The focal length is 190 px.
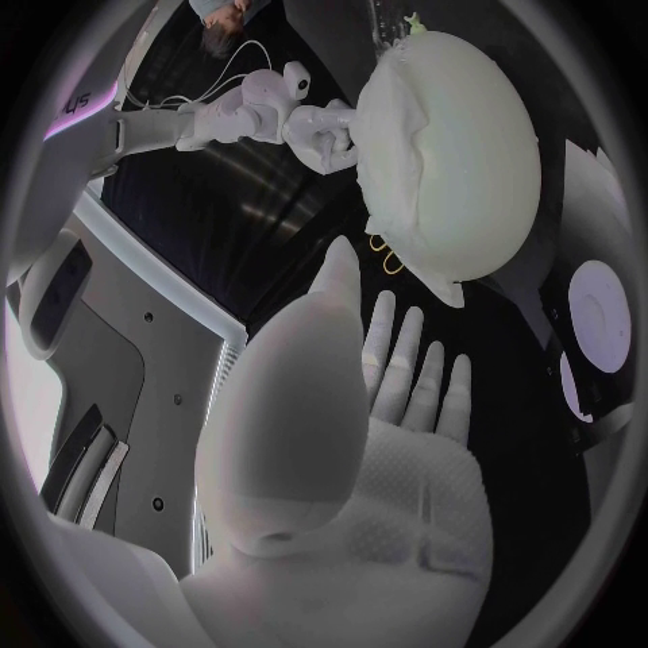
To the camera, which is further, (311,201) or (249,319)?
(249,319)

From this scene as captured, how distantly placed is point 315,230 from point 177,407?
4.927 ft

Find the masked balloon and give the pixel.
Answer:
(452, 150)

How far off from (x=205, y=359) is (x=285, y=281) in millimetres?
893

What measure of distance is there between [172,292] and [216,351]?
1.925 ft

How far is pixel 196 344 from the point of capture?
1332mm

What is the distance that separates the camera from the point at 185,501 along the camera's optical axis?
0.889m

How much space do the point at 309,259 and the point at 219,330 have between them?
100.7 cm

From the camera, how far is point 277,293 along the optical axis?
1.568 metres

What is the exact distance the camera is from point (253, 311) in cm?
177.0

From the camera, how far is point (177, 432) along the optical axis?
101.8 centimetres

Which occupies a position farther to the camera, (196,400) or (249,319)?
(249,319)

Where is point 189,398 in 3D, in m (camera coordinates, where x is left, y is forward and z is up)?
(1.068, 1.174, -0.462)

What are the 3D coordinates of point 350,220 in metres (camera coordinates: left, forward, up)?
(-0.172, 1.166, 0.574)

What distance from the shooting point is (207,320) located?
1.477m

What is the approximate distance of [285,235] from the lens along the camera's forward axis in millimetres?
1300

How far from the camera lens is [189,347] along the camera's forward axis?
126.9 cm
